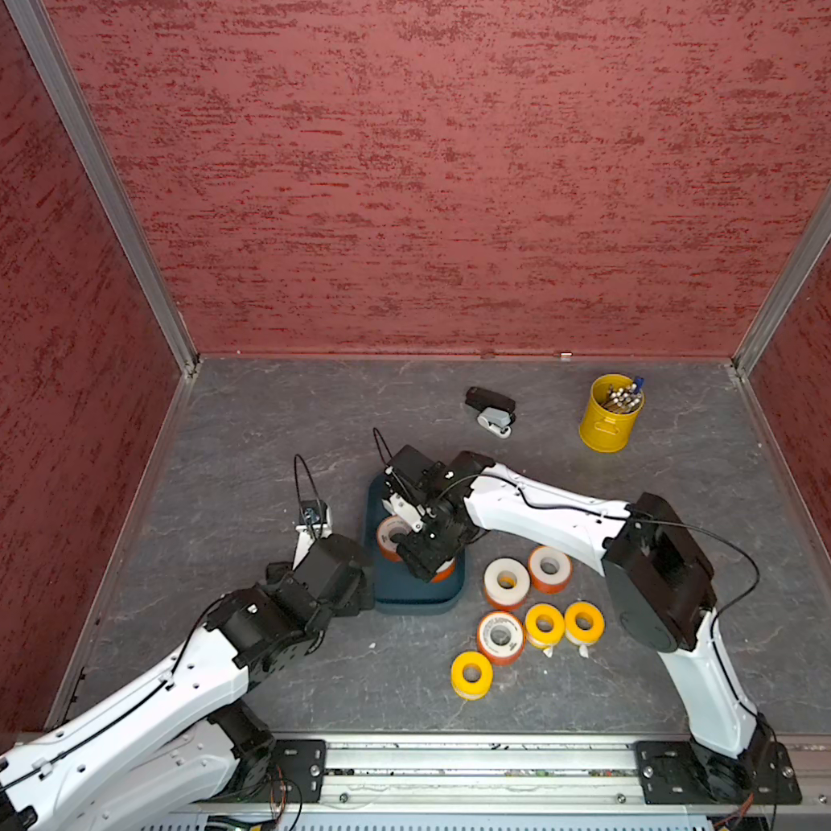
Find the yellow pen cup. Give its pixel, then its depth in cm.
(615, 401), 94.4 cm
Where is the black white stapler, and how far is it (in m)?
(495, 415), 1.098 m
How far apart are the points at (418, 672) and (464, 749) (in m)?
0.116
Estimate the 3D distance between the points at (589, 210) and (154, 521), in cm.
91.8
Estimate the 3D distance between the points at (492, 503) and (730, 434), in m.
0.704
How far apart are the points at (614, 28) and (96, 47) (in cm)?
71.4
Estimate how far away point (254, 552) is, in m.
0.960
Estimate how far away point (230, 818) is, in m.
0.742
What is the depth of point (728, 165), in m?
0.940
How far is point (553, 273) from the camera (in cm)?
110.1
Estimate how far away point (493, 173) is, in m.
0.944
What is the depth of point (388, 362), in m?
1.237
